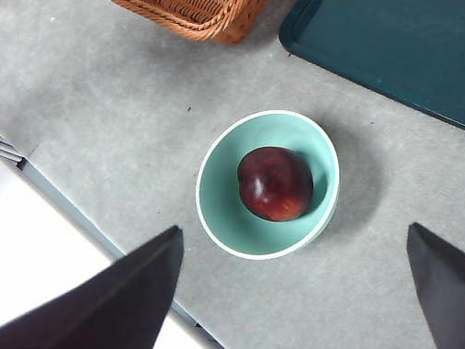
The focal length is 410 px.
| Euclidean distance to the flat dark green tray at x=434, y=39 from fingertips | 31 cm |
